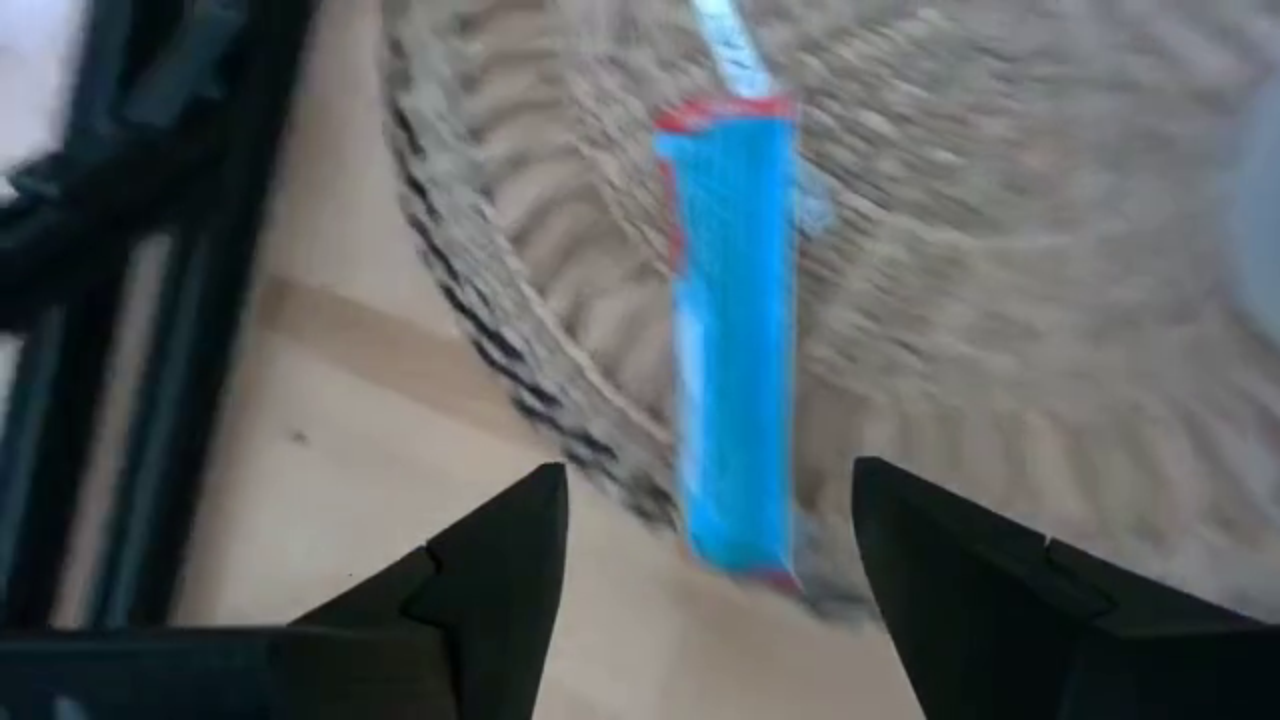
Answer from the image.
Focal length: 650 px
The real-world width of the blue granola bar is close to 3.0 cm.
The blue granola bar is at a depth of 16.7 cm.
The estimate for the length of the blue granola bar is 12.7 cm.
